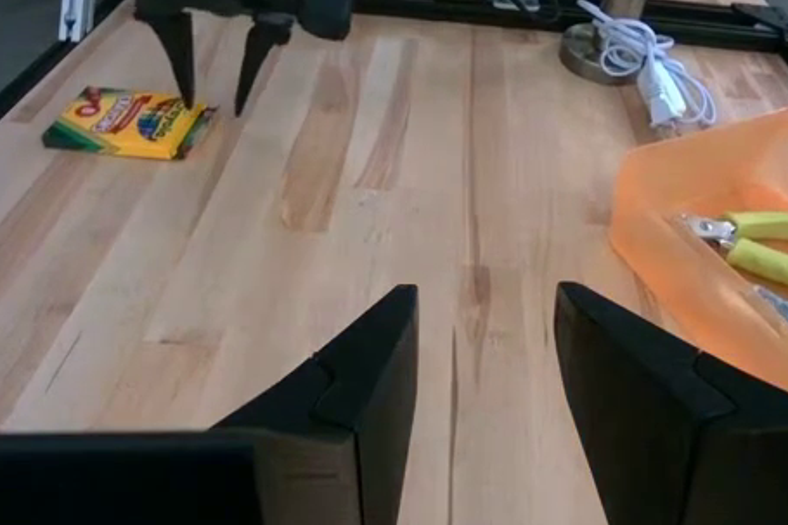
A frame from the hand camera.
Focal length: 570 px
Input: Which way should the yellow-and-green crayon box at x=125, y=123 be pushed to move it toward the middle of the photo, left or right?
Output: right
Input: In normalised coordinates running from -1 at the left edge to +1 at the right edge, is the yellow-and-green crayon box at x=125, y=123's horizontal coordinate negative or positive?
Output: negative
